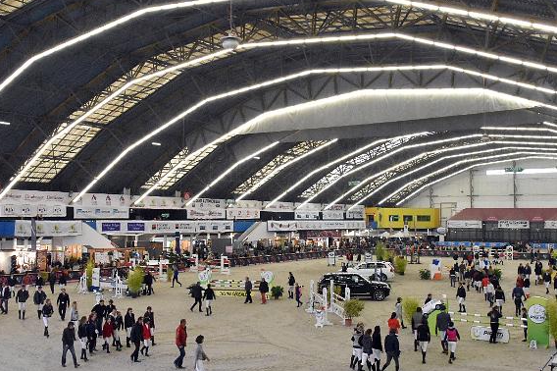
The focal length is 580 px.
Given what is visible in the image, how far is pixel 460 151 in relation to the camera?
239ft

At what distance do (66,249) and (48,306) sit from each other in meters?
26.2

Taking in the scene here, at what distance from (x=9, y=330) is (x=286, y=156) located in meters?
40.4

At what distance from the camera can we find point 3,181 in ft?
130

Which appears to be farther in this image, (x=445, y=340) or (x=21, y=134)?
(x=21, y=134)

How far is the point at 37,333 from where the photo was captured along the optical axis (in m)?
21.1

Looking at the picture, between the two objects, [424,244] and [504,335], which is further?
[424,244]

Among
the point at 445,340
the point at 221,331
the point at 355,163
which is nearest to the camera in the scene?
the point at 445,340

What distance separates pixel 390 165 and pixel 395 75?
1549 inches

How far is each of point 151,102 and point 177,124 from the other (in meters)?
3.86

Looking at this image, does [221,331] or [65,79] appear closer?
[221,331]

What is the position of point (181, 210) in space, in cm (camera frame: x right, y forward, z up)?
(-926, 5549, -239)

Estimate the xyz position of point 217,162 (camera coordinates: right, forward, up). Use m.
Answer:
(-5.73, 54.08, 2.16)

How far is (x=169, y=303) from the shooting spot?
29208 millimetres

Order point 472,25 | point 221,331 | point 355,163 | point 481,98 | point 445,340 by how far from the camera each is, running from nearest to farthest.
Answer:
point 445,340, point 221,331, point 472,25, point 481,98, point 355,163

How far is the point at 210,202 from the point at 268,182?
8.29 metres

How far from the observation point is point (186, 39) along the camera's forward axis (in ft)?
108

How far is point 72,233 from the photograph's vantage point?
44.2 meters

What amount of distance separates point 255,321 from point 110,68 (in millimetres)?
18954

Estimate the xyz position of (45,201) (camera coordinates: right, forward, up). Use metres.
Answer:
(-17.46, 43.14, -1.21)

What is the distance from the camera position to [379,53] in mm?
36598

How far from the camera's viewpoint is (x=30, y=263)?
41.9 meters

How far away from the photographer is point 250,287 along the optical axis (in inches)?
1150
